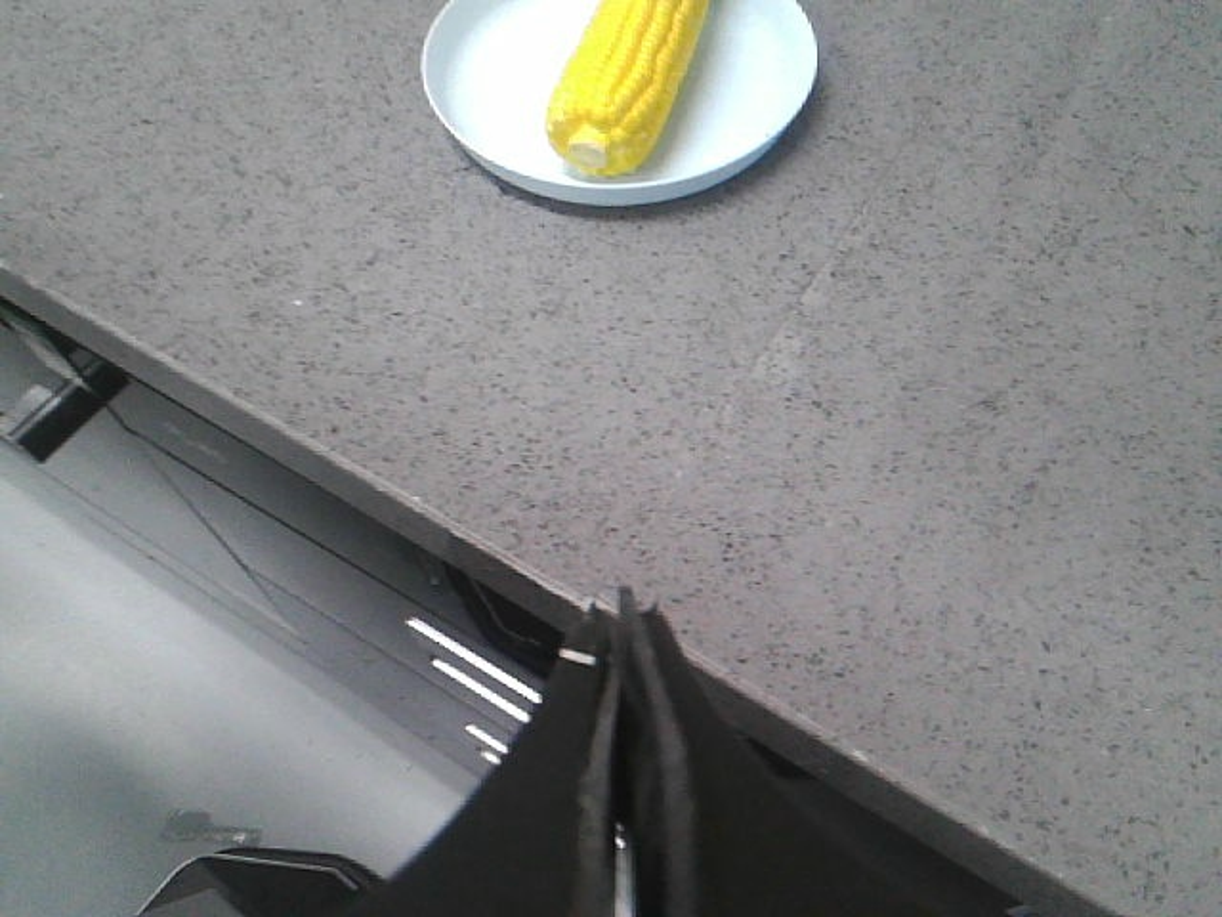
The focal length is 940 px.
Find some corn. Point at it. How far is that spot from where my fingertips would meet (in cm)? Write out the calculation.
Where the fingertips would meet: pixel (629, 694), depth ≈ 11.7 cm
Corn: pixel (613, 100), depth ≈ 38.5 cm
Forward = object depth - fingertip depth = 38.5 - 11.7 = 26.8 cm
Right of the fingertips ≈ 0.1 cm
Down from the fingertips ≈ -16.9 cm
Distance = √(forward² + right² + down²) = √(26.8² + 0.1² + (-16.9)²) = 31.7 cm
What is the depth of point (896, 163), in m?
0.43
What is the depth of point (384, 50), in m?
0.48
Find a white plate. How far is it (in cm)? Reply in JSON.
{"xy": [493, 56], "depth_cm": 46.7}
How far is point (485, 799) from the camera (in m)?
0.08
